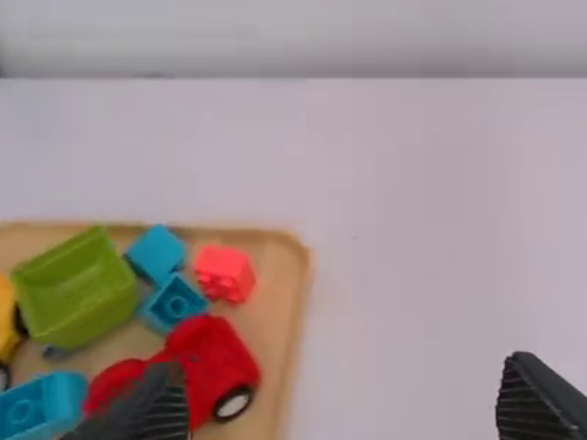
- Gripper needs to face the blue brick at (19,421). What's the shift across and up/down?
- Left 184 mm, down 190 mm
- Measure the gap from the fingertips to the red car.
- About 255 mm
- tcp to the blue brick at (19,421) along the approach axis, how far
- About 155 mm
